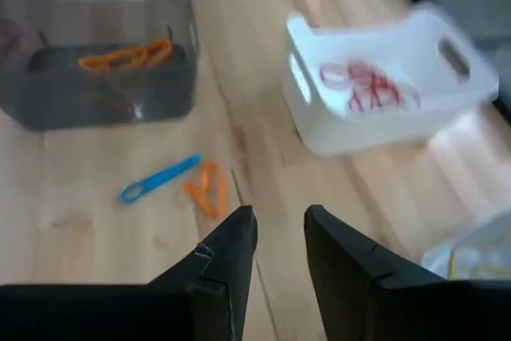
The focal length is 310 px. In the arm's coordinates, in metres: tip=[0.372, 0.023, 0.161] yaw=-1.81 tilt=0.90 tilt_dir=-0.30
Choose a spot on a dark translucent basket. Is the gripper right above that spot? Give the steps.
Dark translucent basket: pixel (44, 32)
Going straight down, the gripper lands at: (252, 296)
Offset right in the picture ≈ -0.242 m
Offset up in the picture ≈ 0.268 m
Picture right, in the arm's axes = (cos(yaw), sin(yaw)) = (cos(-1.81), sin(-1.81)) = (-0.237, -0.972)
Picture up, in the arm's axes = (-sin(yaw), cos(yaw)) = (0.972, -0.237)
Move = offset right × picture right + offset up × picture up = -0.242 × (-0.237, -0.972) + 0.268 × (0.972, -0.237) = (0.318, 0.172) m
New position = tip + move = (0.372, 0.023) + (0.318, 0.172) = (0.690, 0.195) m
Length of the move = √(0.318² + 0.172²) = 0.362 m
Lined up (within 0.02 m)? 0.362 ≥ 0.02, so no
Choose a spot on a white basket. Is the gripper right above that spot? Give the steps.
White basket: pixel (421, 50)
Going straight down, the gripper lands at: (252, 296)
Offset right in the picture ≈ 0.203 m
Offset up in the picture ≈ 0.281 m
Picture right, in the arm's axes = (cos(yaw), sin(yaw)) = (cos(-1.81), sin(-1.81)) = (-0.237, -0.972)
Picture up, in the arm's axes = (-sin(yaw), cos(yaw)) = (0.972, -0.237)
Move = offset right × picture right + offset up × picture up = 0.203 × (-0.237, -0.972) + 0.281 × (0.972, -0.237) = (0.225, -0.264) m
New position = tip + move = (0.372, 0.023) + (0.225, -0.264) = (0.597, -0.241) m
Length of the move = √(0.225² + (-0.264)²) = 0.347 m
Lined up (within 0.02 m)? 0.347 ≥ 0.02, so no
